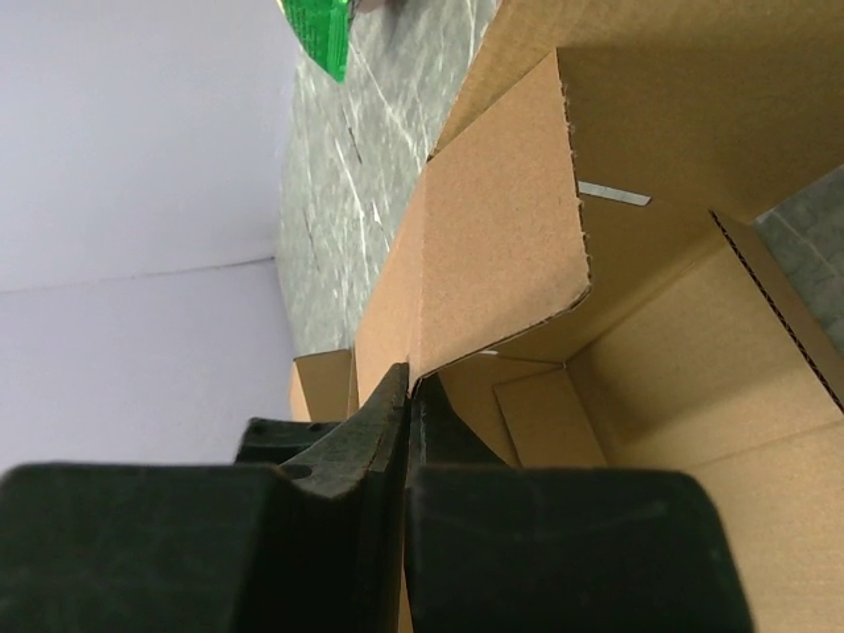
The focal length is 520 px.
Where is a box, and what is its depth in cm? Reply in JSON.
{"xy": [594, 330], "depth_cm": 21.3}
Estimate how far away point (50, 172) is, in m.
0.663
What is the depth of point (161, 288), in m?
0.908
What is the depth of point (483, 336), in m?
0.096
